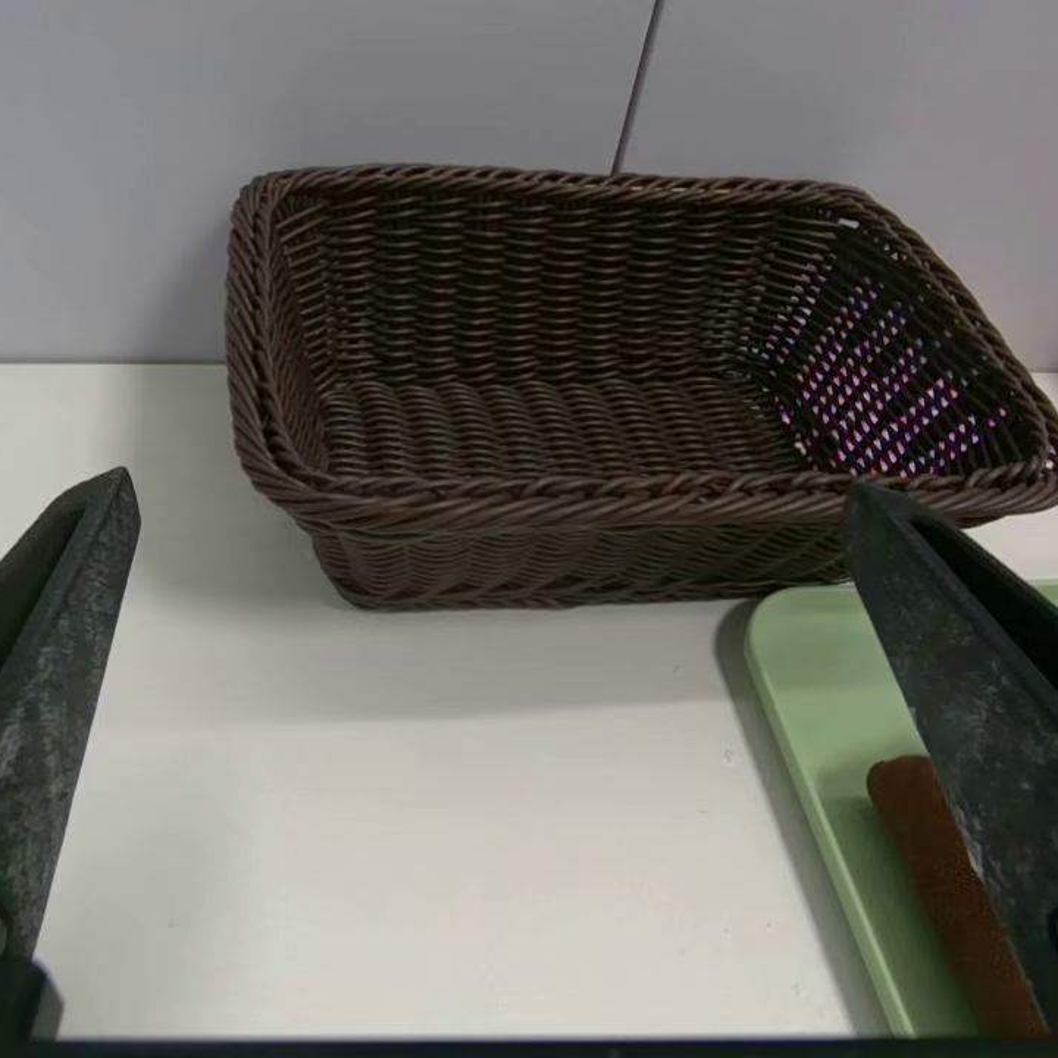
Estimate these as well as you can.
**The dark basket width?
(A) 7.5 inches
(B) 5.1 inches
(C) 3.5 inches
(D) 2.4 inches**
(A) 7.5 inches

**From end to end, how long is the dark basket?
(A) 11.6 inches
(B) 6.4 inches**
(A) 11.6 inches

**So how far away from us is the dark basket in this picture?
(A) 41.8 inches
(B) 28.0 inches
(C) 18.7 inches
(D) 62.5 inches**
(C) 18.7 inches

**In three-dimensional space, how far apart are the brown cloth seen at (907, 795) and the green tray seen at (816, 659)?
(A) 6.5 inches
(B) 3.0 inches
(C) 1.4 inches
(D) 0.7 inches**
(B) 3.0 inches

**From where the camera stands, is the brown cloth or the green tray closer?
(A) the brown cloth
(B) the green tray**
(A) the brown cloth

